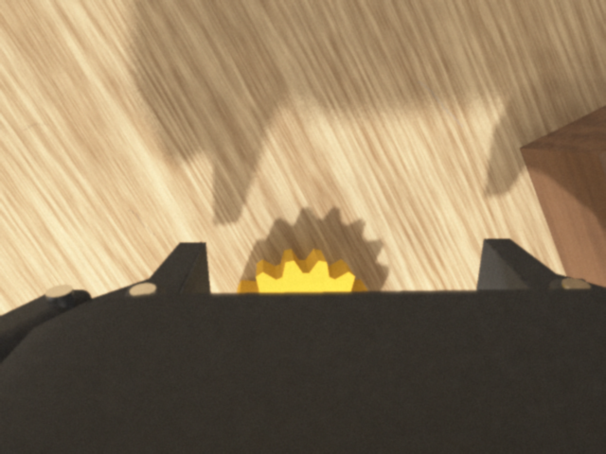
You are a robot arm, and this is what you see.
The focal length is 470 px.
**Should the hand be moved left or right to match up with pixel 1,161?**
left

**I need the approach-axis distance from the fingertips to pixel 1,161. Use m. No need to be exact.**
roughly 0.02 m

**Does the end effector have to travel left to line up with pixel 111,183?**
yes

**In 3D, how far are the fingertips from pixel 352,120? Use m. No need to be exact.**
roughly 0.04 m

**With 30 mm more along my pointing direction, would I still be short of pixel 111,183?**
no

